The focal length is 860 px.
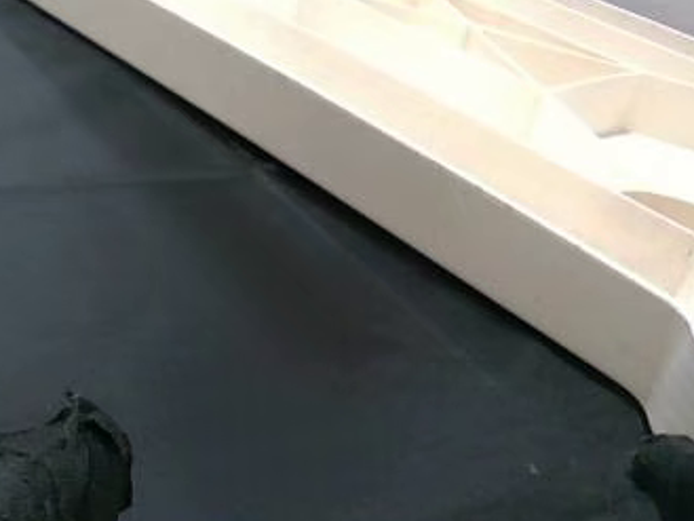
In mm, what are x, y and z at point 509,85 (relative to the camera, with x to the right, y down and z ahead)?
(80, -85, 428)

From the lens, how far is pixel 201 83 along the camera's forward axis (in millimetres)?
400

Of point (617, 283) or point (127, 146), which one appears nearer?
point (617, 283)

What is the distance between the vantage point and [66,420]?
0.309ft

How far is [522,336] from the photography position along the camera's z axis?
30.6cm

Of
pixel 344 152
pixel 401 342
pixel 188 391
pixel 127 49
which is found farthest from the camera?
pixel 127 49

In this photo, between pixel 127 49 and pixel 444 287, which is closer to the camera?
pixel 444 287

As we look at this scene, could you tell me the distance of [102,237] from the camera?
1.013ft

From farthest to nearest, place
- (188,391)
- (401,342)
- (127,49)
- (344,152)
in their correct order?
(127,49) > (344,152) > (401,342) > (188,391)

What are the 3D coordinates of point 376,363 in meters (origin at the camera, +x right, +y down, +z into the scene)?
(0.010, 0.035, 0.276)

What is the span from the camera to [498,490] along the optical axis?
236 mm

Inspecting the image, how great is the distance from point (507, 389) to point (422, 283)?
62 millimetres

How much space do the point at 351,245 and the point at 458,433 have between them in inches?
4.25

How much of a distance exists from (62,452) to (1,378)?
0.167m

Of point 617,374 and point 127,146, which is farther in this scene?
point 127,146

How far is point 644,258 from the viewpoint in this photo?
28.8cm

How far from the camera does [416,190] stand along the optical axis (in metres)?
0.314

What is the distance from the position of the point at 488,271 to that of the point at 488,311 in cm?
2.3

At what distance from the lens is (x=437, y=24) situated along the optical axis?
0.505m

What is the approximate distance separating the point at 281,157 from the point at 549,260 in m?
0.138

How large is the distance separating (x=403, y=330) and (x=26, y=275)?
129 mm

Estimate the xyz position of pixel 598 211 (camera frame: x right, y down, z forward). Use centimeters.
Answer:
(8.9, -1.6, 30.2)

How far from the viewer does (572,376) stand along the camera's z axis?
0.950ft
